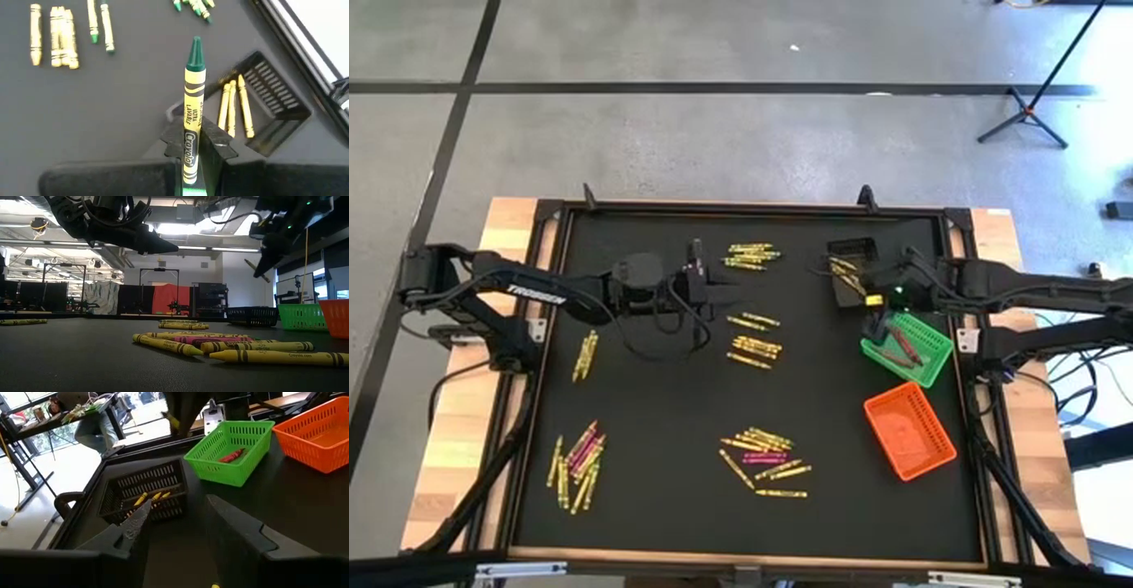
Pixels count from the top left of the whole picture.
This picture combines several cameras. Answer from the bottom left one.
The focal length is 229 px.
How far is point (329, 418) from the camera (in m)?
0.42
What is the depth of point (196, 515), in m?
0.37
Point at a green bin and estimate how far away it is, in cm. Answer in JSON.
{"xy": [228, 452], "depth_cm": 48.4}
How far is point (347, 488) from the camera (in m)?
0.31
